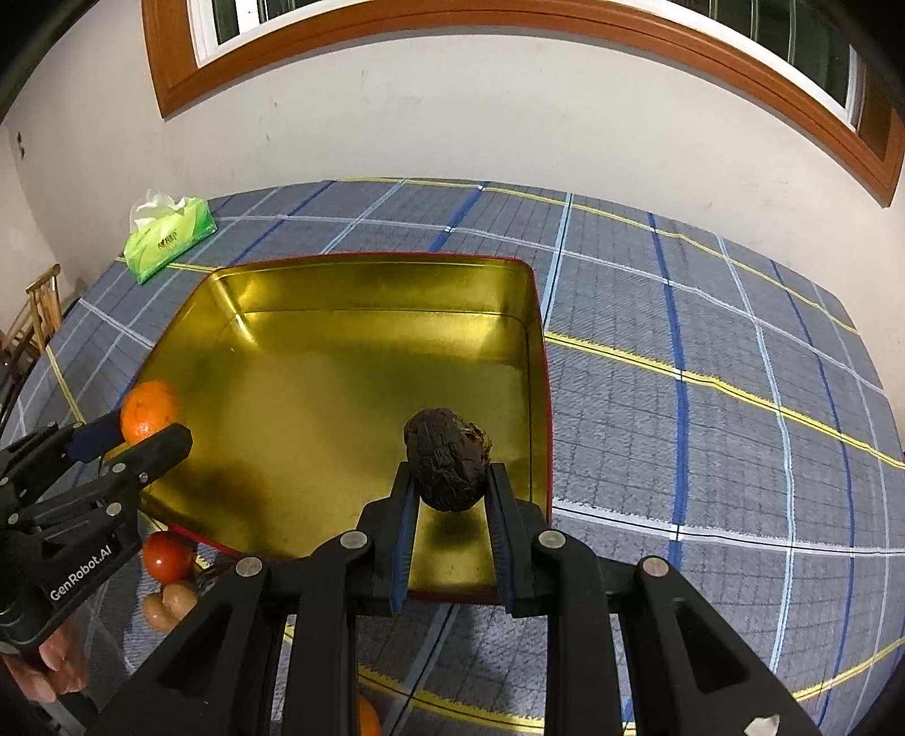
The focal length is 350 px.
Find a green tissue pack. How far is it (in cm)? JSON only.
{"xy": [174, 231], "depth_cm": 31.2}
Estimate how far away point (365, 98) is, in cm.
40.8
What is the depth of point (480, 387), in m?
0.202
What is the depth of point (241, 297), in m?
0.232
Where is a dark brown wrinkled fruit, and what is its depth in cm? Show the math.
Position in the image: (447, 450)
Edge pixels: (447, 409), (447, 510)
Apparent size = 510 − 409 = 101 px
True size ≈ 3.4 cm
Depth = focal length × true size / apparent size = 350 × 3.4 / 101 = 11.8 cm
